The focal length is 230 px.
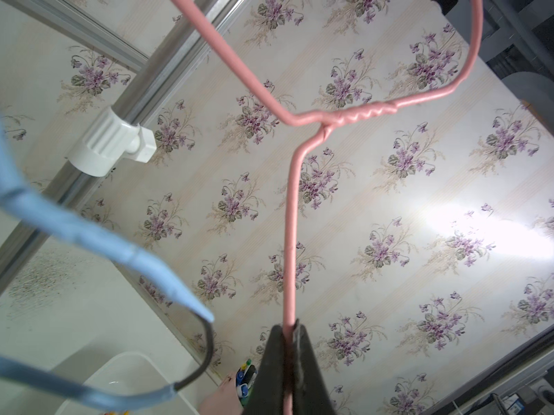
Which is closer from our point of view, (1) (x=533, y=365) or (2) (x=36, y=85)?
(2) (x=36, y=85)

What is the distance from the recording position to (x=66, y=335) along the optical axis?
1.424ft

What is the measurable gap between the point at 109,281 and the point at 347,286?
568 millimetres

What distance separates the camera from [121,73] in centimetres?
51.0

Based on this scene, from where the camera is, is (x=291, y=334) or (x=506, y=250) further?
(x=506, y=250)

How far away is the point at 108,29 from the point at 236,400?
0.68 meters

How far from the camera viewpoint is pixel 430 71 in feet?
1.67

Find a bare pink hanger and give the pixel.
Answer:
[290, 233]

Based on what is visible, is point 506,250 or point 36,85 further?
point 506,250

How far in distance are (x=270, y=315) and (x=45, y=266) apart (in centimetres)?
49.0

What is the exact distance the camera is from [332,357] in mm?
617

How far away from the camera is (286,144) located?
57.7 cm

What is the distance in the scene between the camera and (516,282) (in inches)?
20.33

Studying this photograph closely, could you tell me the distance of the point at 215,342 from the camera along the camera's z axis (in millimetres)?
664

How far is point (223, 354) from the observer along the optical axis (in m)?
0.67

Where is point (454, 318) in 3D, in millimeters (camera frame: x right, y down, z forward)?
(438, 256, 551)

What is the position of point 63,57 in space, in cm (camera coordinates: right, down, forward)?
(-36.6, -24.3, 42.0)

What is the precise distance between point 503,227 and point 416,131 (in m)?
0.29
